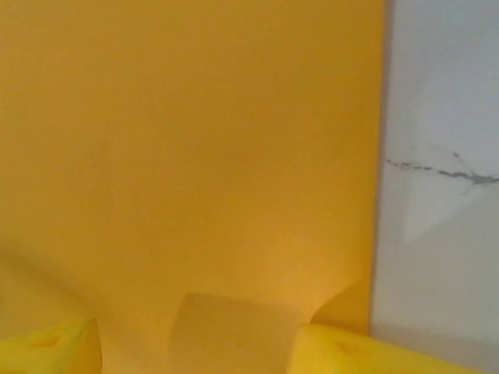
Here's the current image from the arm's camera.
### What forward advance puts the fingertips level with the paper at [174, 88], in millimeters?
The paper at [174, 88]: 26 mm.

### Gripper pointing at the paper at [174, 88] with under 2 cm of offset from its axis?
no

